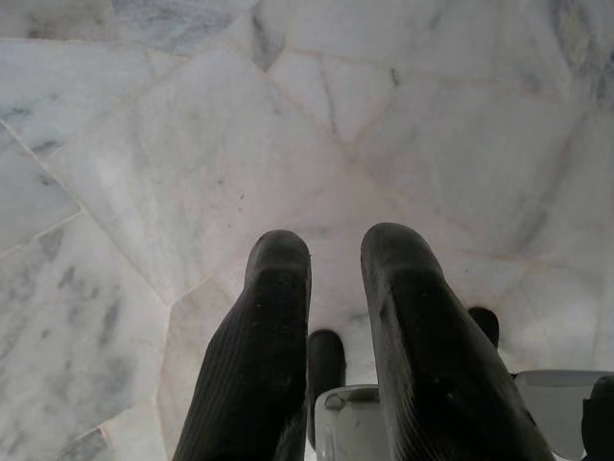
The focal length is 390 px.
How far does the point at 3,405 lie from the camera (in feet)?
2.01

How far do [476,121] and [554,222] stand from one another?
22.5 cm

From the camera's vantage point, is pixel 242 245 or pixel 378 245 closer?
pixel 378 245

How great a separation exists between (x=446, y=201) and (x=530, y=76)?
0.28m

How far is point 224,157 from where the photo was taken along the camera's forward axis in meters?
0.65

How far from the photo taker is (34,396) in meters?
0.62

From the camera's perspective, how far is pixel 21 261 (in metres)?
0.63

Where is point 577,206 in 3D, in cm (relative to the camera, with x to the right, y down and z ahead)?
(47.4, -3.7, 68.6)

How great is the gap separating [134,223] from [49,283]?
6.57 inches

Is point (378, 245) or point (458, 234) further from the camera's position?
point (458, 234)

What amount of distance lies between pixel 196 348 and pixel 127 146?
35.2cm

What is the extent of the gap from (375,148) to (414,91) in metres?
0.12

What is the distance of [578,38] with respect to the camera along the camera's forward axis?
70.6 cm

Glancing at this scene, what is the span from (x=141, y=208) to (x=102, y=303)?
16.7 cm

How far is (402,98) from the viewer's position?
2.210 feet

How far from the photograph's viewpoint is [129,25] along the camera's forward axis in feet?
2.13

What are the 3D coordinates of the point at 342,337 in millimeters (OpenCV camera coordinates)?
(55, 181, 645)

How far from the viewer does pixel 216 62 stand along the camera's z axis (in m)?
0.66

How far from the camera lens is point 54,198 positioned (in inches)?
24.99

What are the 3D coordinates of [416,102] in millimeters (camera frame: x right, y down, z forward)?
(185, -218, 675)
